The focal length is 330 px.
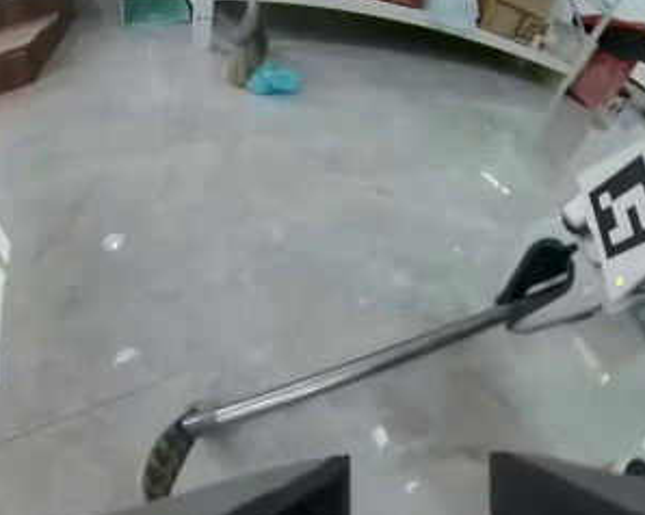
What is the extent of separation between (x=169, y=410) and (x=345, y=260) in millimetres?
271

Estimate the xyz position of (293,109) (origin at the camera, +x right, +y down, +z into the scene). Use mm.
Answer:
(-71, -321, 706)

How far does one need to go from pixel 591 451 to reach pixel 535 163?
76.5 cm

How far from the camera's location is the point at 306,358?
341 mm

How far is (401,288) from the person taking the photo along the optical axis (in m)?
0.419

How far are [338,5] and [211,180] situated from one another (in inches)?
30.04

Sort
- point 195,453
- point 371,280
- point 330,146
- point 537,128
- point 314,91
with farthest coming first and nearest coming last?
point 537,128
point 314,91
point 330,146
point 371,280
point 195,453

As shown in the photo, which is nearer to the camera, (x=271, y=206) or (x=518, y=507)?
(x=518, y=507)

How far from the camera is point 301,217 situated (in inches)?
19.05

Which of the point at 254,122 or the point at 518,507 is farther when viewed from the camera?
the point at 254,122

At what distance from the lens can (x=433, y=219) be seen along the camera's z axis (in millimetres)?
527

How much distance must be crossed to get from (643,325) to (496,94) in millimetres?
1071

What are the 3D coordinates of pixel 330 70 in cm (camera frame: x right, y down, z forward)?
(0.3, -53.6, 90.1)

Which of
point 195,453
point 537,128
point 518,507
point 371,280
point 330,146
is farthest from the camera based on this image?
point 537,128

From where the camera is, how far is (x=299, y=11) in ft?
4.514

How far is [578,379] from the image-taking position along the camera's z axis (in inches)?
13.66

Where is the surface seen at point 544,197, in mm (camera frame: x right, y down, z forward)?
(513, -157, 660)

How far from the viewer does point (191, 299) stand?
373mm

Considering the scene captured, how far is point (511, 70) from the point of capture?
5.112ft

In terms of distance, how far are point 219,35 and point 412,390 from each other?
3.807 feet

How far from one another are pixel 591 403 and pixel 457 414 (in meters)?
0.224

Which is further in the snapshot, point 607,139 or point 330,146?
point 607,139

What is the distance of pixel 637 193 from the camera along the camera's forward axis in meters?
0.144
